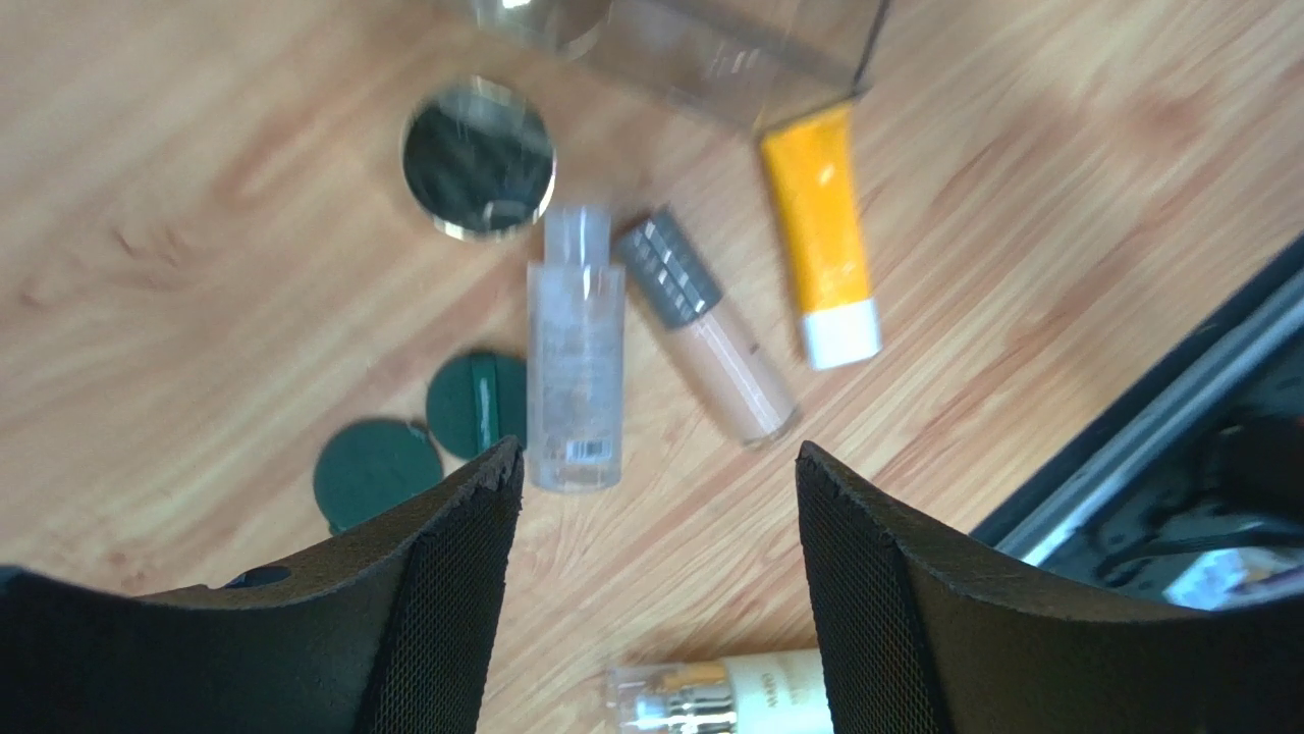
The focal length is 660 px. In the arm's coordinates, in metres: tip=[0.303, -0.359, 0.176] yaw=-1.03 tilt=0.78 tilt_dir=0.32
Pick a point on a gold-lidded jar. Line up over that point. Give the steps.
Gold-lidded jar: at (479, 157)
Going straight down, the gripper lands at: (596, 385)
Offset right in the image ≈ -0.044 m
Offset up in the image ≈ 0.085 m
Image right, in the arm's axes = (cos(yaw), sin(yaw)) = (cos(-1.03), sin(-1.03)) = (0.515, -0.857)
Image up, in the arm's axes = (-sin(yaw), cos(yaw)) = (0.857, 0.515)
Move = offset right · image right + offset up · image up = -0.044 · (0.515, -0.857) + 0.085 · (0.857, 0.515) = (0.050, 0.081) m
Goal = tip + move = (0.303, -0.359) + (0.050, 0.081) = (0.353, -0.278) m
Distance to move = √(0.050² + 0.081²) = 0.095 m
Lined up before moving (within 0.02 m)? 0.095 ≥ 0.02, so no
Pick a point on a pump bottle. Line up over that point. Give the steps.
Pump bottle: at (735, 696)
Going straight down, the gripper lands at: (596, 385)
Offset right in the image ≈ 0.067 m
Offset up in the image ≈ -0.153 m
Image right, in the arm's axes = (cos(yaw), sin(yaw)) = (cos(-1.03), sin(-1.03)) = (0.515, -0.857)
Image up, in the arm's axes = (-sin(yaw), cos(yaw)) = (0.857, 0.515)
Move = offset right · image right + offset up · image up = 0.067 · (0.515, -0.857) + (-0.153) · (0.857, 0.515) = (-0.097, -0.136) m
Goal = tip + move = (0.303, -0.359) + (-0.097, -0.136) = (0.206, -0.495) m
Distance to move = √((-0.097)² + (-0.136)²) = 0.167 m
Lined up before moving (within 0.02 m)? 0.167 ≥ 0.02, so no
